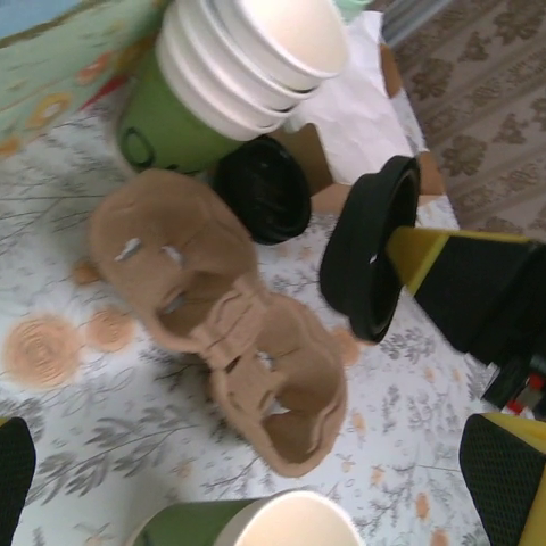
Compared with panning left, does panning the camera right carry less or more chance of the black lid blocking the middle of the view? more
After a vertical cut through the gripper's center, which piece, right or left, should I keep to hold on to the black lid? right
